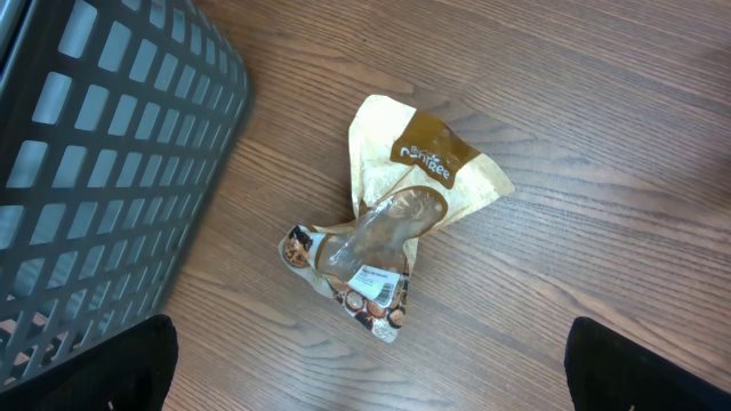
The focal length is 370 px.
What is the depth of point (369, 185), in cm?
32.4
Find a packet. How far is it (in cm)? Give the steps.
Location: (425, 180)
Edge pixels: (323, 294), (450, 130)
Size in the image = √((450 - 323)² + (294 - 130)²) = 207 px
Actual size ≈ 19.2 cm
Depth = focal length · actual size / size in the image = 370 · 19.2 / 207 = 34.3 cm
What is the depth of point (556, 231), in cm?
36.5
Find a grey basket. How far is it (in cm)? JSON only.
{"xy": [128, 93], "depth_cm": 23.6}
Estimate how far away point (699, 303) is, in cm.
34.7
